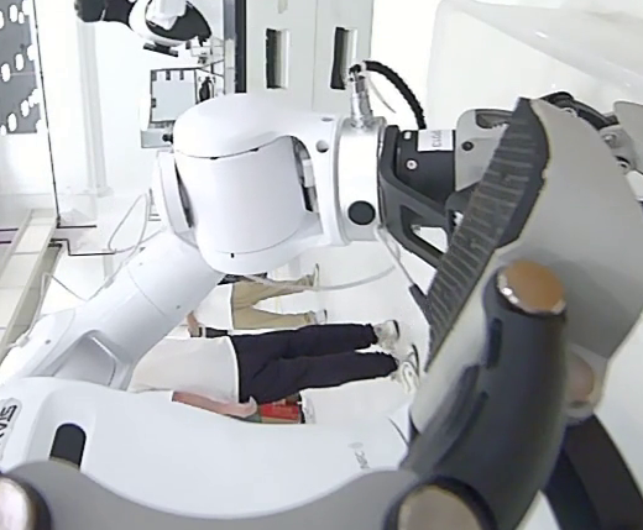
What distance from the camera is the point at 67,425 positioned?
476mm

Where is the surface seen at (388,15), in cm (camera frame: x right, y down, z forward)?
(8.9, -33.2, 78.4)

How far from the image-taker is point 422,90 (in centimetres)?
71.9

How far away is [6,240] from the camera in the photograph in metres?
6.916

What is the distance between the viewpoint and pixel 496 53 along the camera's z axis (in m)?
0.457

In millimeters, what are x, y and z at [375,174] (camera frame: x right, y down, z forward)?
(25, -46, 321)

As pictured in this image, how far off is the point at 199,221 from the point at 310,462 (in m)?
0.236

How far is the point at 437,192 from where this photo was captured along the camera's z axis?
0.318 meters

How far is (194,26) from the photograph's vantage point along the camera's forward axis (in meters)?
2.074

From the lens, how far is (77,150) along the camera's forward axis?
6606 mm

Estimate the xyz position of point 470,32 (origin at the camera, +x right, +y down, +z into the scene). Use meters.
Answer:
(0.105, -0.163, 0.423)

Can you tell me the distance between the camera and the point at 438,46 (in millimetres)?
431

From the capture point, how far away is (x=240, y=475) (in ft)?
1.593
